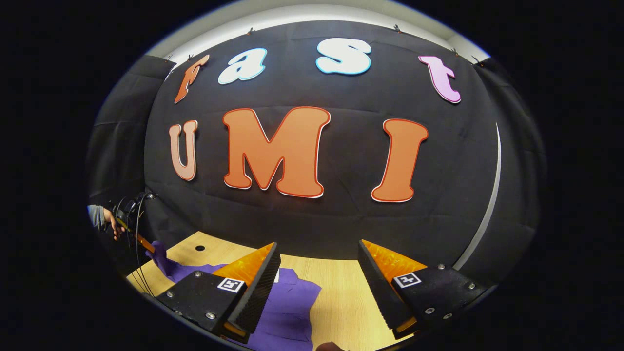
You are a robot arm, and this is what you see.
Out of the point at <246, 182> and the point at <368, 125>, which one is the farther away?
Answer:
The point at <246, 182>
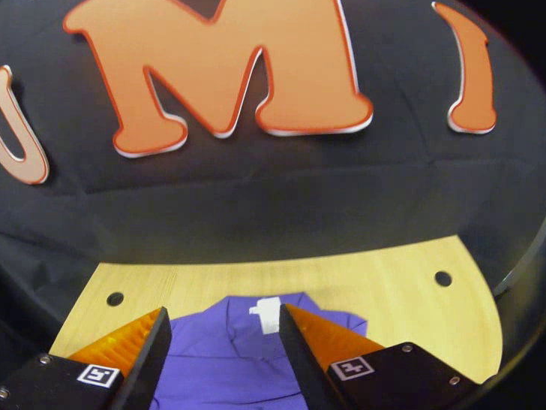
Out of the point at <235, 378> and the point at <68, 203>, which one is the farther away?
Answer:
The point at <68, 203>
